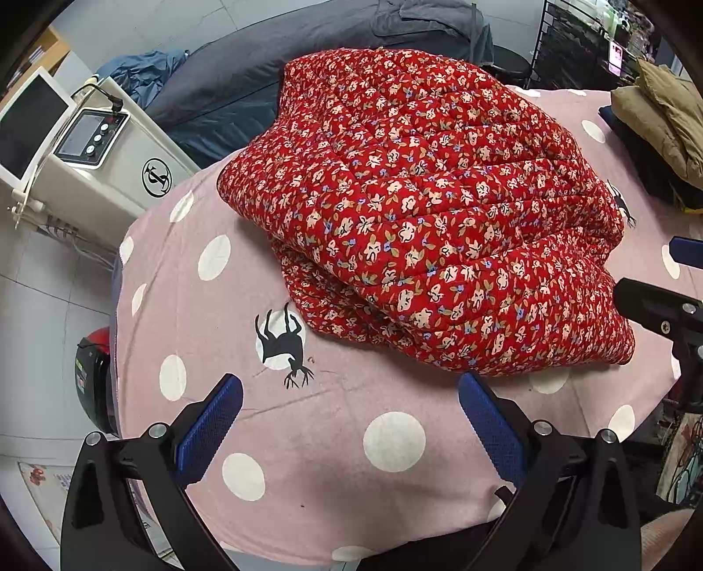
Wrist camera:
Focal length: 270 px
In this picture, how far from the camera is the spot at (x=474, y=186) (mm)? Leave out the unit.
152
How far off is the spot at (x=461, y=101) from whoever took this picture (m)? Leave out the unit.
0.156
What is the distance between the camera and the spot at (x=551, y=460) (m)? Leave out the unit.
0.048
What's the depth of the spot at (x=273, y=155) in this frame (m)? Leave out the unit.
0.239
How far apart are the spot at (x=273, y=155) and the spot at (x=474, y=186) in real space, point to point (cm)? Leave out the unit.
19.2
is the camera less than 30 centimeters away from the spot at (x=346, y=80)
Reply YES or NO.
YES
